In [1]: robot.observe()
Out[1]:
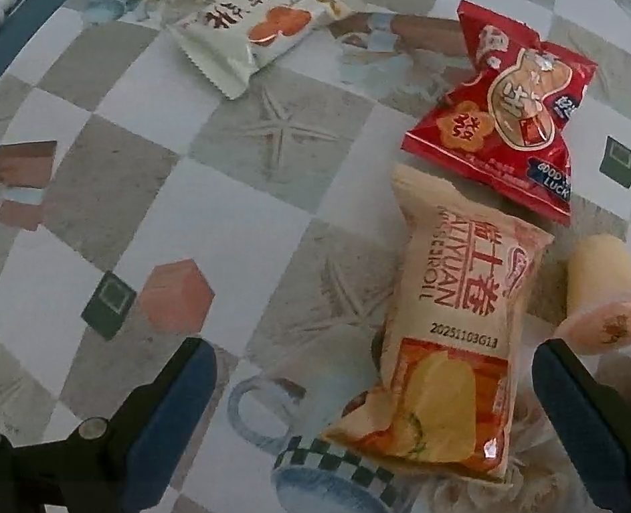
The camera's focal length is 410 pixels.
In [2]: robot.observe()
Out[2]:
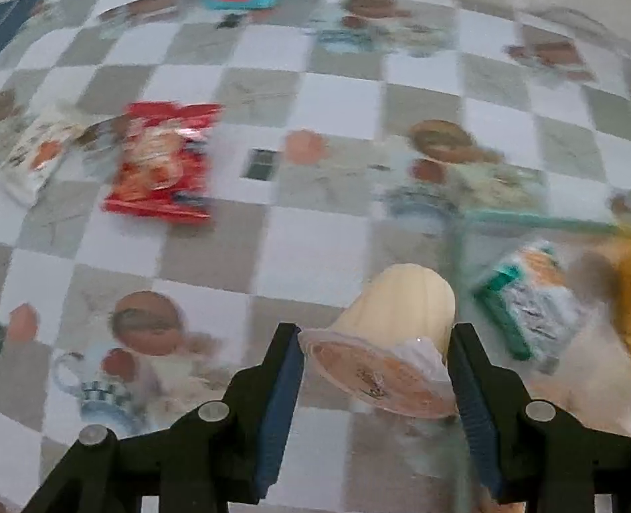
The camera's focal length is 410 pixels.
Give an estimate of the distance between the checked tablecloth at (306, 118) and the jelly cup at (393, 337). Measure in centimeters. Around 22.4 centimeters
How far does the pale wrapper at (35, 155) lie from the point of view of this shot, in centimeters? Around 26.1 centimeters
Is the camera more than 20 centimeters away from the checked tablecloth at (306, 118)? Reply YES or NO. YES
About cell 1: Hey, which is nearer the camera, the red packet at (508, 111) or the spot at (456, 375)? The spot at (456, 375)
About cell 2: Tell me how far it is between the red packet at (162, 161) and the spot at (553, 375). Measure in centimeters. Around 26.9 centimeters
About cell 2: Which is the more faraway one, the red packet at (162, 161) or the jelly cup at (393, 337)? The red packet
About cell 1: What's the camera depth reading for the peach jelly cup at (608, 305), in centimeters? Around 10.6 centimeters
